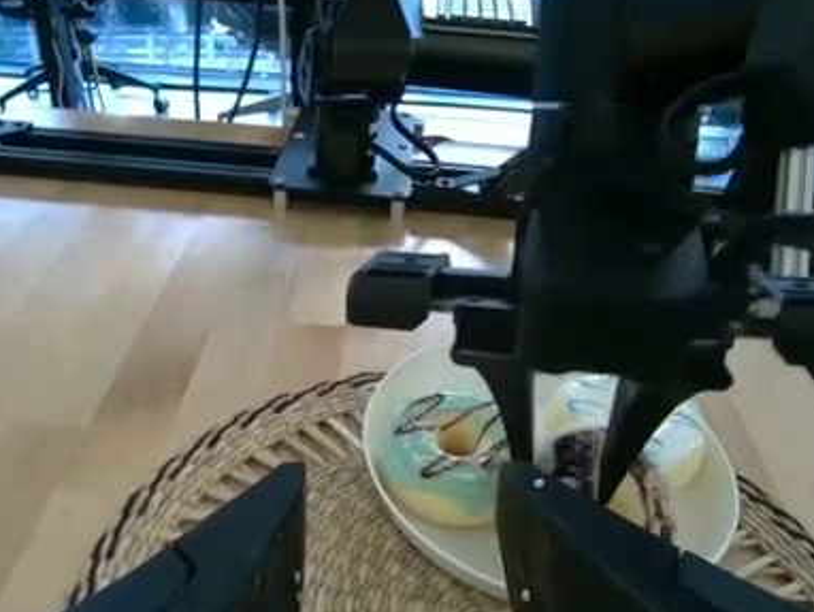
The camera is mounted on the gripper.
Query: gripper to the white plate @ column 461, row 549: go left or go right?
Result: right
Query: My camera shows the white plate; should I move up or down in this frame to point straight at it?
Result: down
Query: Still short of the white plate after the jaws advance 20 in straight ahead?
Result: no
